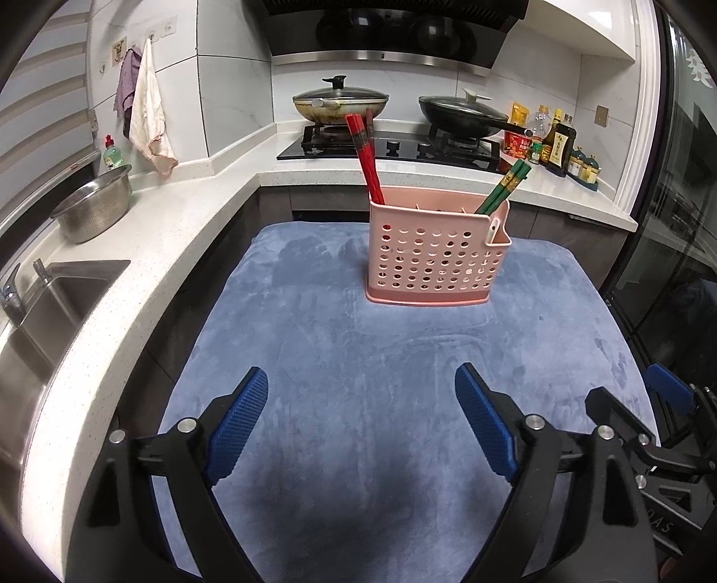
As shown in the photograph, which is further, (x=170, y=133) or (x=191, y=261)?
(x=170, y=133)

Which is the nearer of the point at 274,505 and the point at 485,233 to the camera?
the point at 274,505

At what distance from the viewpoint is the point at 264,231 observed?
1.705 ft

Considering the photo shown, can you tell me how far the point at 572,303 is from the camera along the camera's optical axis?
0.385 metres

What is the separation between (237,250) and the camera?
0.584 meters

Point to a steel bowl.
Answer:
(94,209)

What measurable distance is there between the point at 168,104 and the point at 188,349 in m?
0.647

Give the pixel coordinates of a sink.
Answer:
(54, 305)

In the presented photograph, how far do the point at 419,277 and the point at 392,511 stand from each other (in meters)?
0.274

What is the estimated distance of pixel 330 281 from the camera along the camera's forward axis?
415 mm

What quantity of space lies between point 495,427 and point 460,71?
1.305 meters

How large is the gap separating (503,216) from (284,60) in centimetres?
108.2

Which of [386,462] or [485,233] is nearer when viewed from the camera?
[386,462]

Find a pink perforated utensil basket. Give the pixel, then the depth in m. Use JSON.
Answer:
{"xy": [437, 251], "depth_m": 0.319}

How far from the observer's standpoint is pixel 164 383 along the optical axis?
13.26 inches

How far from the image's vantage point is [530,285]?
0.416 metres

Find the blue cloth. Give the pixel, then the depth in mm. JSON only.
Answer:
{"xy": [381, 381], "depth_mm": 296}

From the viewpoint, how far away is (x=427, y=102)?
73.8 cm

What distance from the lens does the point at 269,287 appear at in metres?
0.403

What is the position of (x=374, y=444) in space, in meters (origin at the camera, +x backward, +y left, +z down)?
(-0.244, -0.016, 0.152)

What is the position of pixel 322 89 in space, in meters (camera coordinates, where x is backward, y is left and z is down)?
(-0.731, 0.122, -0.666)

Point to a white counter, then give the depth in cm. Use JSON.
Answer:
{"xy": [148, 251], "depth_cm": 37.6}
